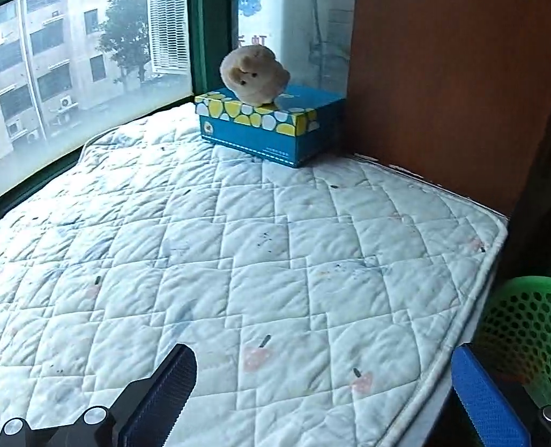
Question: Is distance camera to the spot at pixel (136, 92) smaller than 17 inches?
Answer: Nope.

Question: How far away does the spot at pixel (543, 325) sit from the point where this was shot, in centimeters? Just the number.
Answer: 37.7

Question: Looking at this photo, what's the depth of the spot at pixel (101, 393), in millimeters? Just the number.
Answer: 237

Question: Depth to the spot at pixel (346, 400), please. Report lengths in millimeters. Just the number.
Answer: 225

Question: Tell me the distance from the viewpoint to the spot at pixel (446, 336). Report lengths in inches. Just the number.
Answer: 10.3

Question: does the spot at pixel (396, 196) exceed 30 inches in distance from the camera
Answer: Nope.

